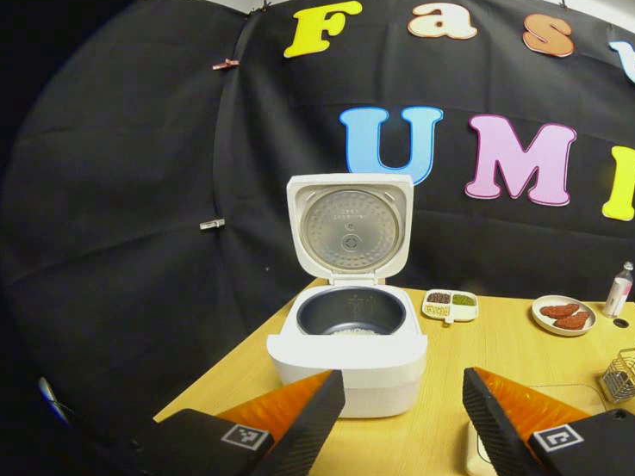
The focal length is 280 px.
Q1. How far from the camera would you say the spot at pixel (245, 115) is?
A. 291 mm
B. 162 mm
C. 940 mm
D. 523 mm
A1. C. 940 mm

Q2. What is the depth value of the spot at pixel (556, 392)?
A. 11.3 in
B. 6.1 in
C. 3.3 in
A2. A. 11.3 in

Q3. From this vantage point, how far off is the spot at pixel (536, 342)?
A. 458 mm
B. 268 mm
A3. A. 458 mm

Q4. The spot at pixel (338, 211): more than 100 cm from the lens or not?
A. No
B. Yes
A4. A. No

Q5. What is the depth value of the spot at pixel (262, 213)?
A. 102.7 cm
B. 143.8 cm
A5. A. 102.7 cm

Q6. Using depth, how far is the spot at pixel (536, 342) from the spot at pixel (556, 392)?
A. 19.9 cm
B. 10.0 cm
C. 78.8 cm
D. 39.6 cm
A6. A. 19.9 cm

